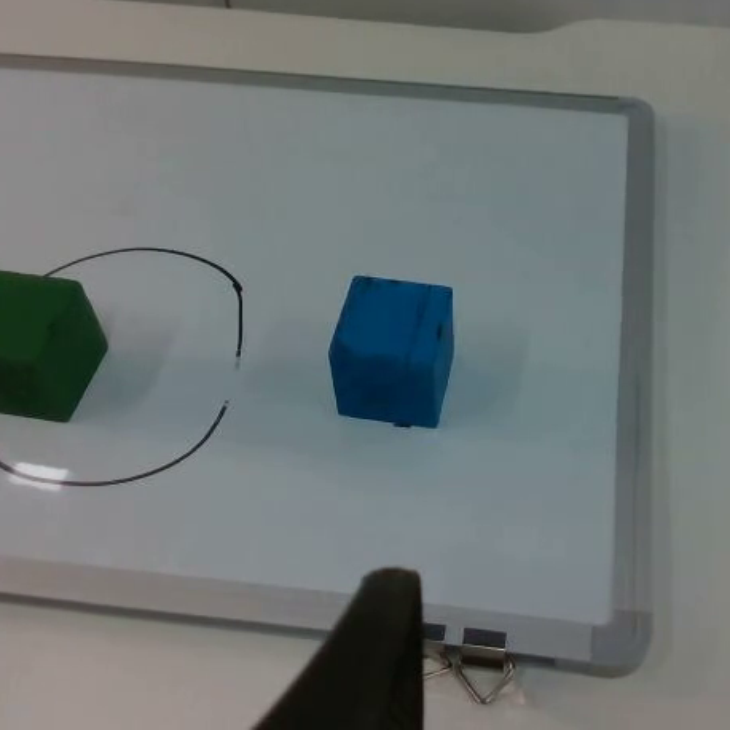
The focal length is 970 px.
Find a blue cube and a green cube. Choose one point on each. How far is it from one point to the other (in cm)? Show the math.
Blue cube: pixel (394, 349), depth ≈ 43.2 cm
Green cube: pixel (27, 346), depth ≈ 43.5 cm
Gap in the image plane ≈ 16.2 cm
Depth gap = 43.5 − 43.2 = 0.3 cm
Total distance = √(gap in the image plane² + depth gap²) = √(16.2² + 0.3²) = 16.2 cm
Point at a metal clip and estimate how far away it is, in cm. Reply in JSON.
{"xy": [482, 670], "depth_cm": 39.5}
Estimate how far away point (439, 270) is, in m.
0.537
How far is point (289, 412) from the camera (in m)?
0.473
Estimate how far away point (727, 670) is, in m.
0.394
